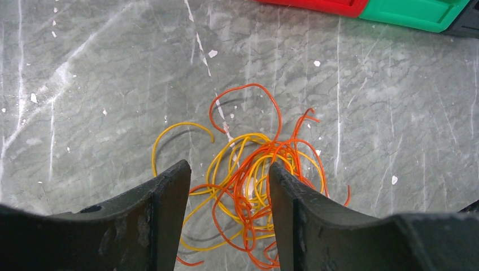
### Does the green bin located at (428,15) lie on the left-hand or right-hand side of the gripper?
right

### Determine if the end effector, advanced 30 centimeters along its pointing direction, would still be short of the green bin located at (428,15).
no

